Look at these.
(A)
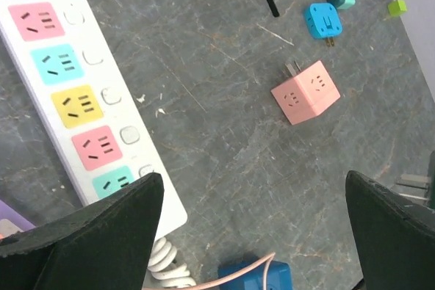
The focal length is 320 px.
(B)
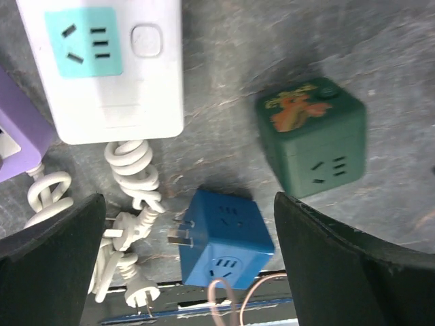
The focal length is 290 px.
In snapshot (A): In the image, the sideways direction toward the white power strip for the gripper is left.
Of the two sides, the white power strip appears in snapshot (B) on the left.
